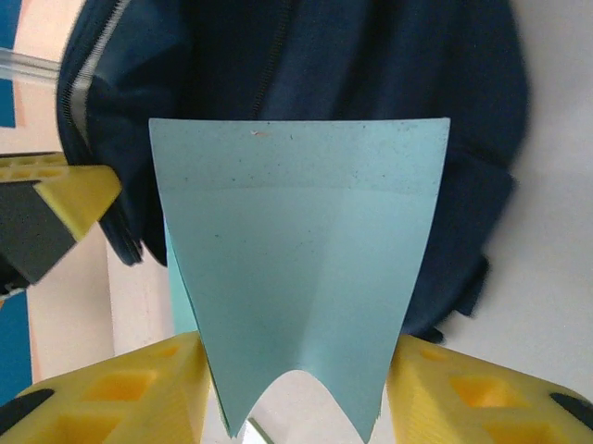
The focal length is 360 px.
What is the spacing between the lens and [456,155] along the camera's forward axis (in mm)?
188

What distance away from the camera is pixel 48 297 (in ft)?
2.307

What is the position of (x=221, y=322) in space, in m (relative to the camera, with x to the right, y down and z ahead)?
(-0.018, 0.025, 0.091)

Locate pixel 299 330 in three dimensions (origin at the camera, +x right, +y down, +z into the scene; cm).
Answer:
(0.2, 3.0, 9.7)

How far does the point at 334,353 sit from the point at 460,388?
3.3cm

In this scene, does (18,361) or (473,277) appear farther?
(18,361)

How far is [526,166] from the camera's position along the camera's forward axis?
0.176 metres

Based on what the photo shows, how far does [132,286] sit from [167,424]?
613mm

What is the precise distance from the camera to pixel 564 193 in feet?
0.543

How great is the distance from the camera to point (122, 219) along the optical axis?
0.211 m

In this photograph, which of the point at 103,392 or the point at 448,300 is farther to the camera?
the point at 448,300

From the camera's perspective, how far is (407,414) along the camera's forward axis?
7.7cm

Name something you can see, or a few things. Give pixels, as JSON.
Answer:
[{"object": "backpack", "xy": [306, 65]}]

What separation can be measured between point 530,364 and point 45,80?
0.921 meters

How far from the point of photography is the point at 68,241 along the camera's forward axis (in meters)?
0.178

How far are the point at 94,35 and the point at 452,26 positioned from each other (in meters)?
0.175

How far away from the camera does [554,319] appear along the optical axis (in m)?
0.170

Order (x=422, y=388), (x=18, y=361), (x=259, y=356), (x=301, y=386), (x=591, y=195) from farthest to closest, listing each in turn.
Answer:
(x=18, y=361) → (x=301, y=386) → (x=591, y=195) → (x=259, y=356) → (x=422, y=388)
